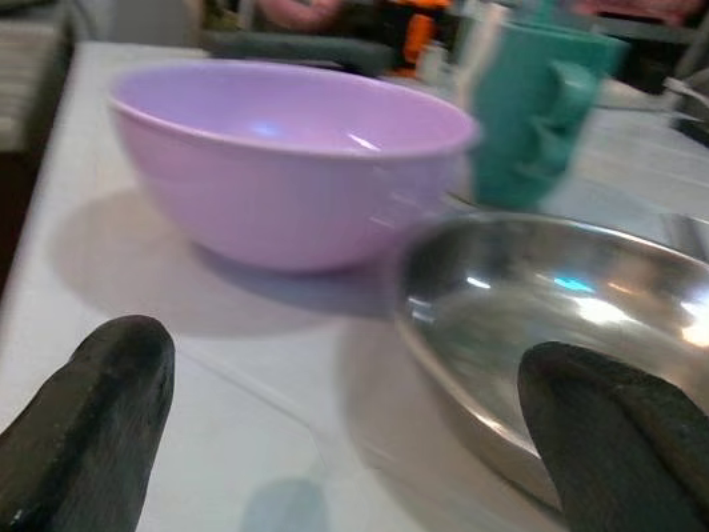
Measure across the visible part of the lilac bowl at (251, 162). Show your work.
Actual span: about 11.3 cm
Edge pixels: (124, 143), (444, 191)
Span in the image = sqrt((444 - 124)^2 + (191 - 143)^2) = 324 px
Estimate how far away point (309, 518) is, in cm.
13.4
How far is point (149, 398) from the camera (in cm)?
8.5
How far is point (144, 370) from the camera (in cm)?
8.1
